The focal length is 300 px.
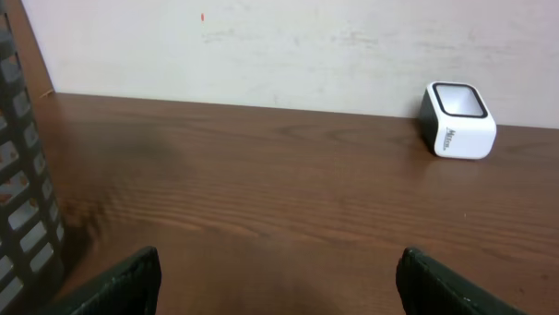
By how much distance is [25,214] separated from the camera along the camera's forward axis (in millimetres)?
208

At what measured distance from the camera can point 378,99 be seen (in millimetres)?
595

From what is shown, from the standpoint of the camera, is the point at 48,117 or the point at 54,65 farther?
the point at 54,65

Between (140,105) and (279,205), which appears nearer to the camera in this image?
(279,205)

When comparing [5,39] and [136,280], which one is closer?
[136,280]

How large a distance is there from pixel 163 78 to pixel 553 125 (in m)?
0.787

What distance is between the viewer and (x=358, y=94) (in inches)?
23.42

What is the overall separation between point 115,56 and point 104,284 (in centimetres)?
65.3

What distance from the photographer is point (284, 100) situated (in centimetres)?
61.8

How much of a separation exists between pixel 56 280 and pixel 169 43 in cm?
45.9

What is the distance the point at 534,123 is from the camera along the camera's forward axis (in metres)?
0.588

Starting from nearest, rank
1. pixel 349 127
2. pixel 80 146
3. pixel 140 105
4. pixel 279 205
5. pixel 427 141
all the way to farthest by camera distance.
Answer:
pixel 279 205
pixel 80 146
pixel 427 141
pixel 349 127
pixel 140 105

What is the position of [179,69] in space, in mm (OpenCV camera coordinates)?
(-203, -178, 605)

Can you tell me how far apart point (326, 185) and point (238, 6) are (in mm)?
359

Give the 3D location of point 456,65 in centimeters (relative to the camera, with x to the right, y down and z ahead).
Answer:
(32.3, -16.9, 54.5)

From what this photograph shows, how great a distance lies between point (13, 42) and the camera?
18.4cm

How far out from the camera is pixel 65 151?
0.457m

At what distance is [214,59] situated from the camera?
1.929ft

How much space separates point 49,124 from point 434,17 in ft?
2.301

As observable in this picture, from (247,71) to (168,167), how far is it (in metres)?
0.265

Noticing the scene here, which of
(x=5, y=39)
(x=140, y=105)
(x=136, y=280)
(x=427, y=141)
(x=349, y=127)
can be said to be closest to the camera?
(x=136, y=280)

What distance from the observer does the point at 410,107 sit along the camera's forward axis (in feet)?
1.958

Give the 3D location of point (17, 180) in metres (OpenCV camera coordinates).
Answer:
(-0.174, 0.015, 0.195)
